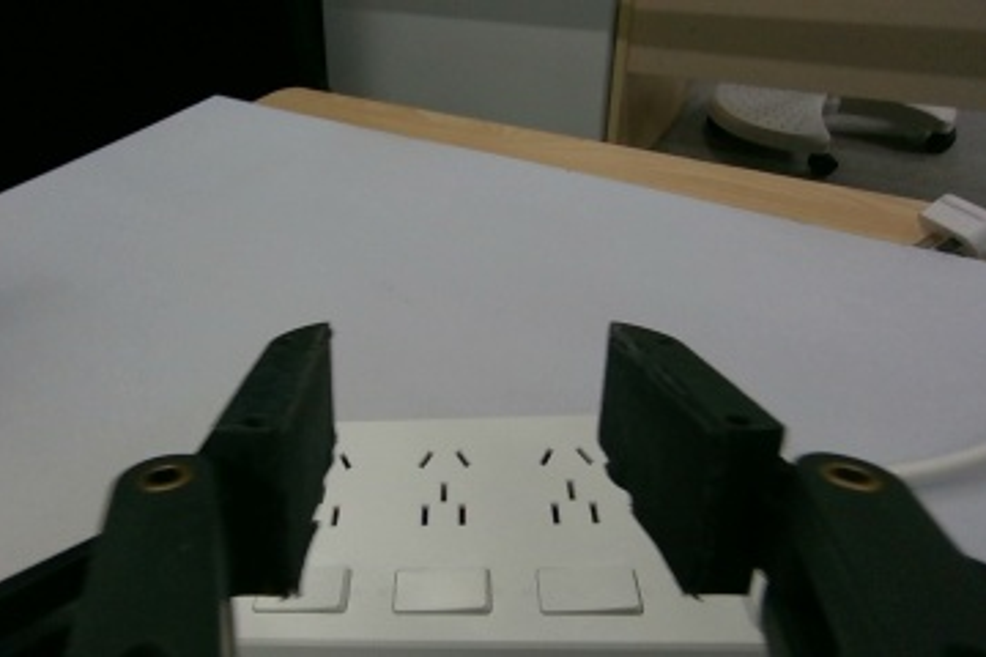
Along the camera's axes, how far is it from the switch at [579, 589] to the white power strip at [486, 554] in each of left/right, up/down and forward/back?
left: 2.6 centimetres, up: 0.6 centimetres and forward: 1.2 centimetres
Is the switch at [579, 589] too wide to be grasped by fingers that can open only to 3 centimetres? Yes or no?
no
